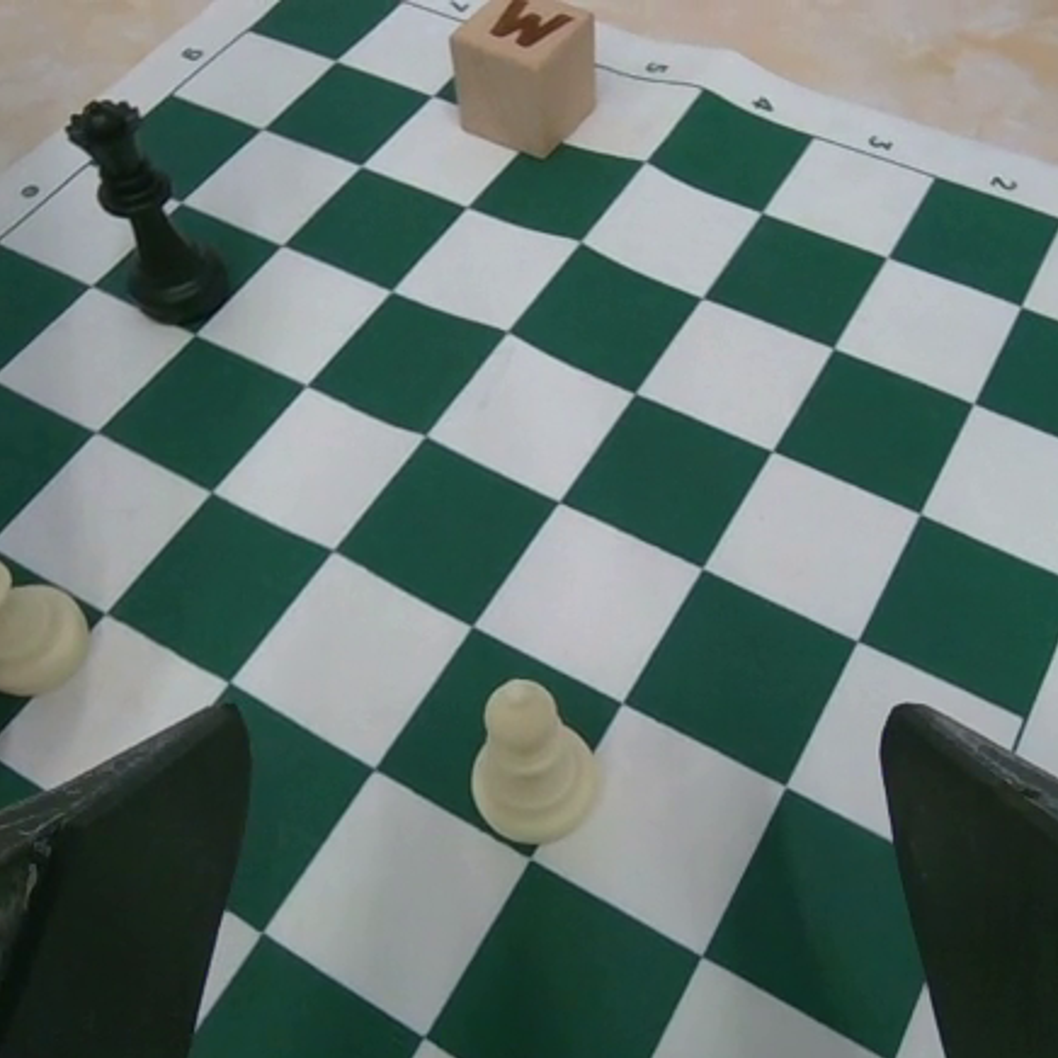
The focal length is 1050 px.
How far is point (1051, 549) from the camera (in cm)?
23.5
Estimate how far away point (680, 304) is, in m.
0.274
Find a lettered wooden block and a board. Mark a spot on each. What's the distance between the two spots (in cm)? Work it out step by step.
Lettered wooden block: at (549, 86), depth ≈ 28.8 cm
Board: at (707, 423), depth ≈ 25.4 cm
Difference across the image ≈ 10.6 cm
Depth difference = 28.8 − 25.4 = 3.4 cm
Distance = √(difference across the image² + depth difference²) = √(10.6² + 3.4²) = 11.1 cm
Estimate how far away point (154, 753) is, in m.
0.115
